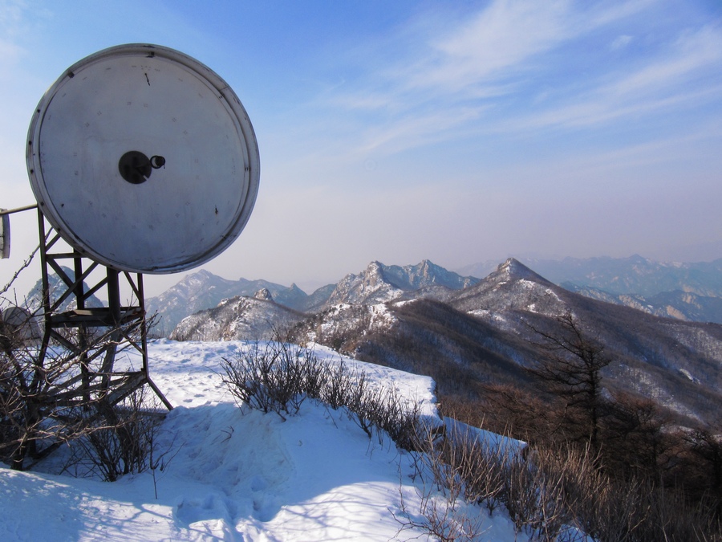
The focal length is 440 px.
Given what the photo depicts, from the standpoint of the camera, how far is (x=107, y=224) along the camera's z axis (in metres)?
4.51

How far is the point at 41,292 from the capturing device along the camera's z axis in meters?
4.72

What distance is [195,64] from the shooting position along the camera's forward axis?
4.50 meters

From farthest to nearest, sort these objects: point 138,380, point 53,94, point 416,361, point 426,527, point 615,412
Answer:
point 416,361, point 615,412, point 138,380, point 53,94, point 426,527

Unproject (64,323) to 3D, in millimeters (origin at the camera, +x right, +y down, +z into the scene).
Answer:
(-3459, 618, 5090)

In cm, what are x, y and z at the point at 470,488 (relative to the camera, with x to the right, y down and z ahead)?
(92, 183, 366)

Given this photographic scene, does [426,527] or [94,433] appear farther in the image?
[94,433]

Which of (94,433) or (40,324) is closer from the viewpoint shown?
(94,433)

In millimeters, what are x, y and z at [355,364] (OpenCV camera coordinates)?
(-162, 2898, 13586)

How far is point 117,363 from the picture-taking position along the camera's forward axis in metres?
10.5

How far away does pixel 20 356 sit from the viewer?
12.8 ft

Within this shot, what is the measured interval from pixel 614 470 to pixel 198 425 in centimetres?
1728

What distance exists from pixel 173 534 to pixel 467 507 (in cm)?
226

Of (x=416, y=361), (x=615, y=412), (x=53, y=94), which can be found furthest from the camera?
(x=416, y=361)

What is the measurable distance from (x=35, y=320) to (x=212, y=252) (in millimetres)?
2007

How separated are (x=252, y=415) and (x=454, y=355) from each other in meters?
75.6

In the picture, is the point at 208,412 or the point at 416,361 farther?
the point at 416,361

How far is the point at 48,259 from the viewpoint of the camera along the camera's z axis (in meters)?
5.19

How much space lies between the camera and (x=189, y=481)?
4340 millimetres

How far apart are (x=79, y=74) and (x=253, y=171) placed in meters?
1.80

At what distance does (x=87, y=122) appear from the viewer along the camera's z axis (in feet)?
14.0

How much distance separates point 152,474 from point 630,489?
4571 millimetres

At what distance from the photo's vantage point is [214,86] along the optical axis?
4.67 meters
